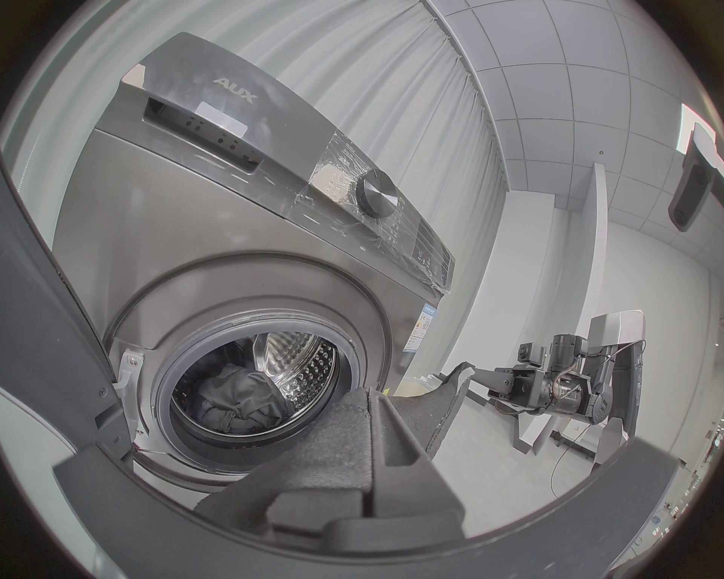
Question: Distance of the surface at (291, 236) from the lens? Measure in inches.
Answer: approximately 7.2 in

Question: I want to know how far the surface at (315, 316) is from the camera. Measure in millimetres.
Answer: approximately 237 mm

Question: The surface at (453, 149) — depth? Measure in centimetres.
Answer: approximately 119.4 cm

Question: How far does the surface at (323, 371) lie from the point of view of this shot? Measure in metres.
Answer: approximately 0.403 m

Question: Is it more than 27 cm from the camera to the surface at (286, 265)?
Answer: no

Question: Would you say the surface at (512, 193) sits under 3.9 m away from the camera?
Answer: yes

